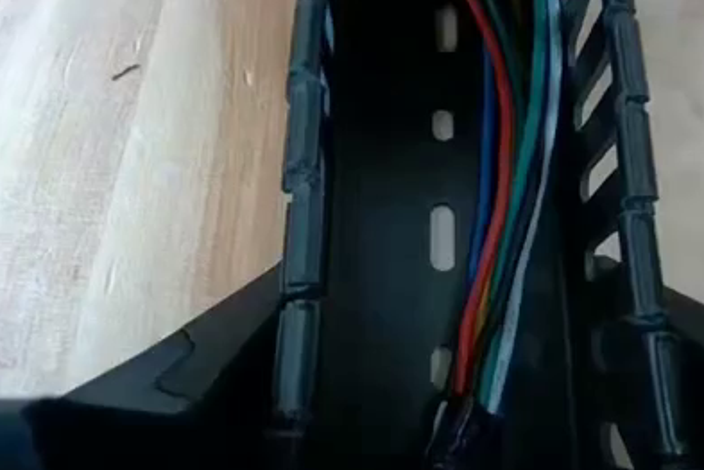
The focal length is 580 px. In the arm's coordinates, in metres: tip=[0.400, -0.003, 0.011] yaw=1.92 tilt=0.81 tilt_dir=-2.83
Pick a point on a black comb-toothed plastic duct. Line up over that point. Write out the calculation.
Black comb-toothed plastic duct: at (443, 239)
Spot straight below the gripper: (449, 280)
Gap right in the picture ≈ -0.002 m
Gap up in the picture ≈ 0.007 m
Picture right, in the arm's axes = (cos(yaw), sin(yaw)) = (cos(1.92), sin(1.92)) = (-0.342, 0.940)
Picture up, in the arm's axes = (-sin(yaw), cos(yaw)) = (-0.940, -0.342)
Move = gap right · picture right + gap up · picture up = -0.002 · (-0.342, 0.940) + 0.007 · (-0.940, -0.342) = (-0.006, -0.004) m
Goal = tip + move = (0.400, -0.003) + (-0.006, -0.004) = (0.394, -0.007) m
Length of the move = √((-0.006)² + (-0.004)²) = 0.007 m
Already lined up (within 0.02 m)? 0.007 < 0.02, so yes
